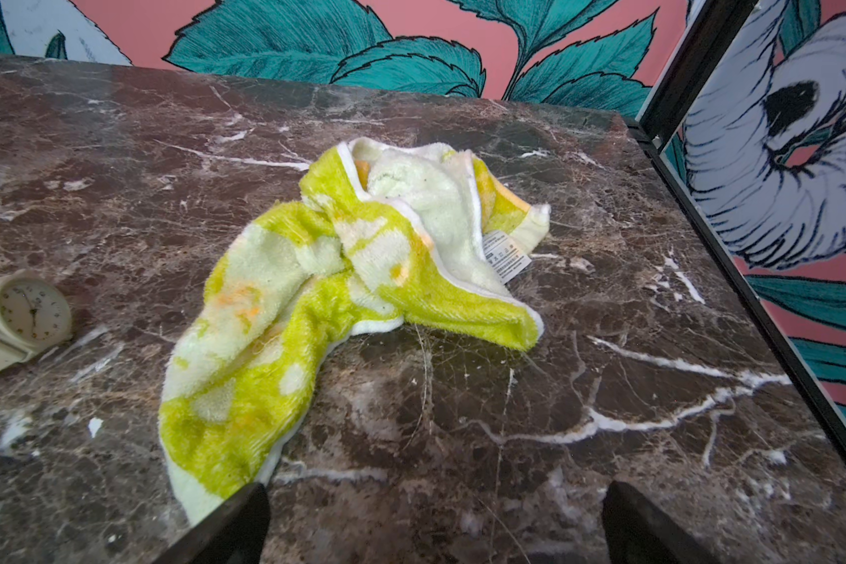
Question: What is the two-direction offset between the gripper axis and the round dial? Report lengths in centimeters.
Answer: left: 18.4; up: 0.9

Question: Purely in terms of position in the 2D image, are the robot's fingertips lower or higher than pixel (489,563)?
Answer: higher

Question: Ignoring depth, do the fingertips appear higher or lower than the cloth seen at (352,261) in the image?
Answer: lower

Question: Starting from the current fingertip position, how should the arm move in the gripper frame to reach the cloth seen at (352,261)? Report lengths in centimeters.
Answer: left: 4.2; up: 3.1; forward: 9.8

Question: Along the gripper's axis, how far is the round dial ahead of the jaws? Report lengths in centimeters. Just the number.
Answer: 7.6

